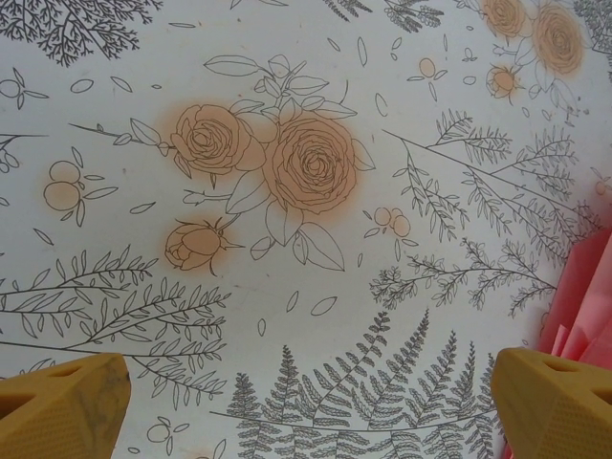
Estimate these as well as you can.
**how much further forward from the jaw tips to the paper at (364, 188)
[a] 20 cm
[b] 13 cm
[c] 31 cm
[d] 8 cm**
d

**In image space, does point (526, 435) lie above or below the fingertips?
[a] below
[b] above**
a

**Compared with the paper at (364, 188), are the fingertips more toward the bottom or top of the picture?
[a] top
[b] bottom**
b

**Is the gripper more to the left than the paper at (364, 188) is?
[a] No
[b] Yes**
b

